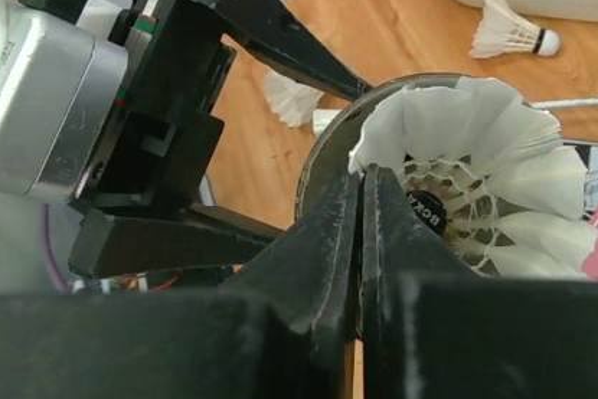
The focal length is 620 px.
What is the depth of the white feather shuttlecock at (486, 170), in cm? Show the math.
True size ≈ 6.0 cm
Endpoints: (392, 95), (589, 253)
Size in the image = √((589 − 392)² + (253 − 95)²) = 253 px
Depth = focal length × true size / size in the image = 620 × 6.0 / 253 = 14.7 cm
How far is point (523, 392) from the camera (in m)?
0.03
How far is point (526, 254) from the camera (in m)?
0.15
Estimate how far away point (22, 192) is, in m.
0.14
